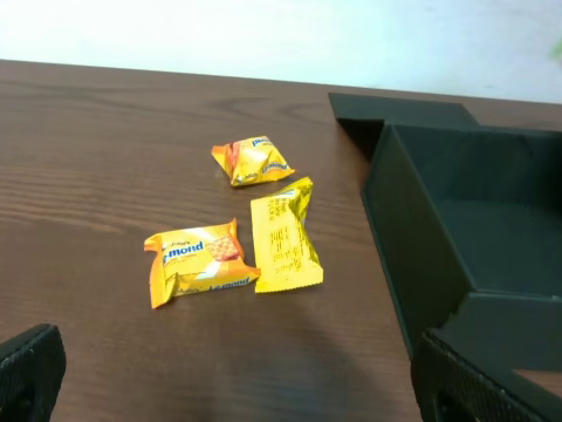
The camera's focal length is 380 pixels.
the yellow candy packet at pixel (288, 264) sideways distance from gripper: 3.9 centimeters right
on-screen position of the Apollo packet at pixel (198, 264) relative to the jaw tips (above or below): above
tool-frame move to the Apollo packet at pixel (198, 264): 2.6 centimeters left, then 8.2 centimeters down, then 15.9 centimeters forward
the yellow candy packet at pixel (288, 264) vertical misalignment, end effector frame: 8.5 centimeters down
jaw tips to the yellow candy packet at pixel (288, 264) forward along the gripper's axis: 16.3 centimeters
